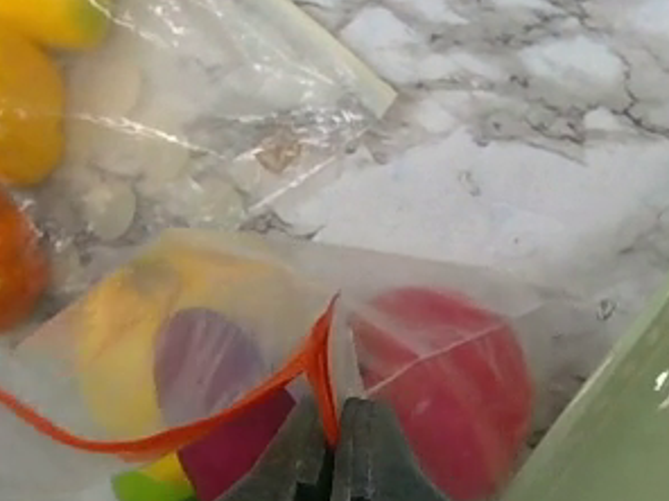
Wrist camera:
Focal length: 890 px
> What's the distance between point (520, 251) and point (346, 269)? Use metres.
0.076 metres
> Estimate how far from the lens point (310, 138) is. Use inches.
16.3 inches
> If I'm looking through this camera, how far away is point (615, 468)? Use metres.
0.350 metres
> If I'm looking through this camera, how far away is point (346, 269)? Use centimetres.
39.5 centimetres
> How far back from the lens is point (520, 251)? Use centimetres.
37.5 centimetres
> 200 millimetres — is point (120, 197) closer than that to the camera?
no
